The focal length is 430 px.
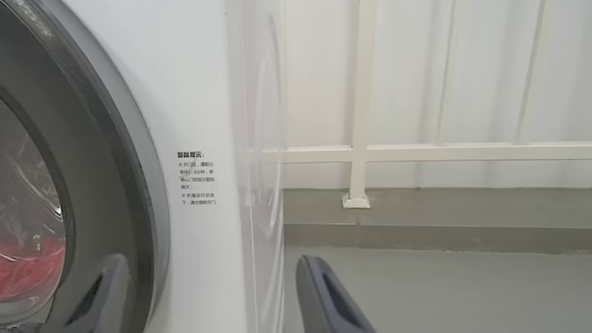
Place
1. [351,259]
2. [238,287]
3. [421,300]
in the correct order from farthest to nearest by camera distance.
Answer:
[351,259]
[421,300]
[238,287]

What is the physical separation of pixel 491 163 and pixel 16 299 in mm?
1332

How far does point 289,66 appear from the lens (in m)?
1.32

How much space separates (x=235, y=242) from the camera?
0.36 m

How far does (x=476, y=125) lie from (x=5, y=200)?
1.23m

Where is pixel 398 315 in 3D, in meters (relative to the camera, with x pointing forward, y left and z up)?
(0.954, -0.217, -0.319)

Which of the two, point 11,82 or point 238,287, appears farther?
point 238,287

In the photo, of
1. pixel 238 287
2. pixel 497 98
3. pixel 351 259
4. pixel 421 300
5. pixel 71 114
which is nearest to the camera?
pixel 71 114

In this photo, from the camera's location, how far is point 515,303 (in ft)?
3.29

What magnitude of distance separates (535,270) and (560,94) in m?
0.47

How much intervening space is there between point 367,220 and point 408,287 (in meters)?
0.24

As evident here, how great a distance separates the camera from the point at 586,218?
1.25m

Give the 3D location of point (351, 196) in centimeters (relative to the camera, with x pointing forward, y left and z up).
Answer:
(133.9, -15.8, -9.0)

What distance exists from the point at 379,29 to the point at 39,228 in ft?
3.52

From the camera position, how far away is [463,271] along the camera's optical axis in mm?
1128

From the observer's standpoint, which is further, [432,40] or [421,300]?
[432,40]

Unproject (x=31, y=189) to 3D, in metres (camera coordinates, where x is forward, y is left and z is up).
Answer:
(0.425, 0.289, -0.020)

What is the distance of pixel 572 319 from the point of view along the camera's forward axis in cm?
95.5

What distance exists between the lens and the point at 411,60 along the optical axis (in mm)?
1309

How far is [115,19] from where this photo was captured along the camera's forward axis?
1.020ft

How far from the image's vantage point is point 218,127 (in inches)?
13.07

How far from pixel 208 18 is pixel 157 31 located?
0.127 feet
